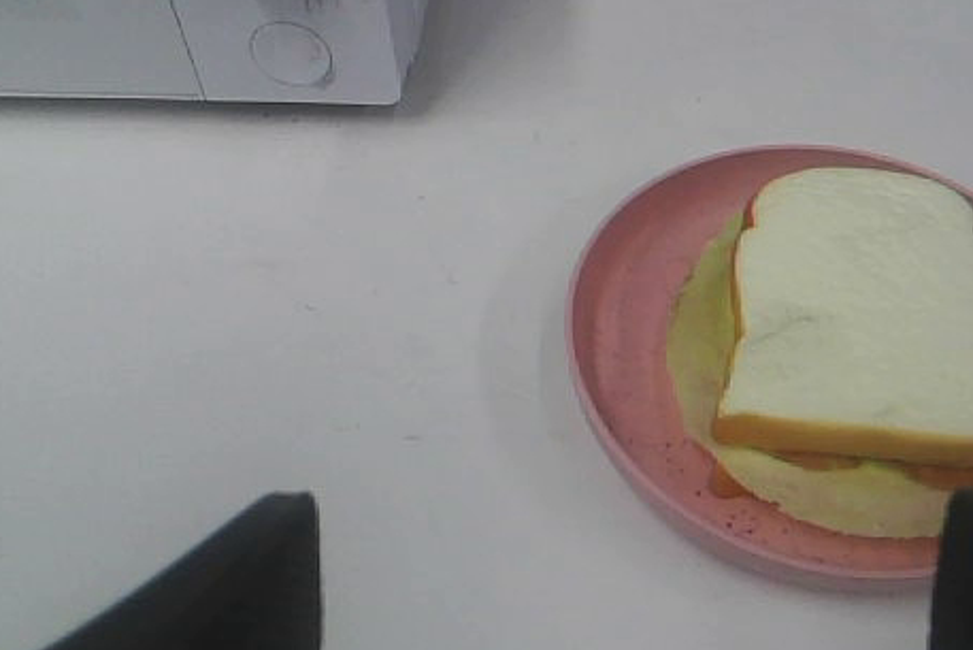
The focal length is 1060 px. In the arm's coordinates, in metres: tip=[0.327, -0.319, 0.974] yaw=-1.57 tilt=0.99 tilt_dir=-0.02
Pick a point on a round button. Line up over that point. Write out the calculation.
Round button: pixel (288, 54)
Going straight down, the gripper lands: below the image
Offset right in the image ≈ -0.142 m
Offset up in the image ≈ 0.334 m
Image right, in the arm's axes = (cos(yaw), sin(yaw)) = (cos(-1.57), sin(-1.57)) = (0.001, -1.000)
Image up, in the arm's axes = (-sin(yaw), cos(yaw)) = (1.000, 0.001)
Move = offset right × image right + offset up × image up = -0.142 × (0.001, -1.000) + 0.334 × (1.000, 0.001) = (0.334, 0.142) m
Target = tip + move = (0.327, -0.319) + (0.334, 0.142) = (0.661, -0.177) m
Distance to move = √(0.334² + 0.142²) = 0.363 m
Lined up to begin with (within 0.02 m)? 0.363 ≥ 0.02, so no
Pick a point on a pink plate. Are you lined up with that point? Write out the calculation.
Pink plate: pixel (639, 258)
Going straight down, the gripper lands: below the image
Offset right in the image ≈ 0.020 m
Offset up in the image ≈ 0.237 m
Image right, in the arm's axes = (cos(yaw), sin(yaw)) = (cos(-1.57), sin(-1.57)) = (0.001, -1.000)
Image up, in the arm's axes = (-sin(yaw), cos(yaw)) = (1.000, 0.001)
Move = offset right × image right + offset up × image up = 0.020 × (0.001, -1.000) + 0.237 × (1.000, 0.001) = (0.237, -0.020) m
Target = tip + move = (0.327, -0.319) + (0.237, -0.020) = (0.564, -0.339) m
Distance to move = √(0.237² + (-0.020)²) = 0.238 m
Lined up (within 0.02 m)? 0.238 ≥ 0.02, so no
